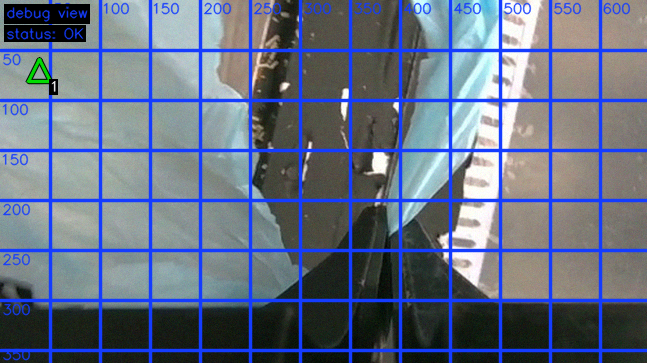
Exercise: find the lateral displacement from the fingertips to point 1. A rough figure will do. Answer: 132 mm left
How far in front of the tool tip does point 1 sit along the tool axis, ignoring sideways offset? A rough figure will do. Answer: 78 mm
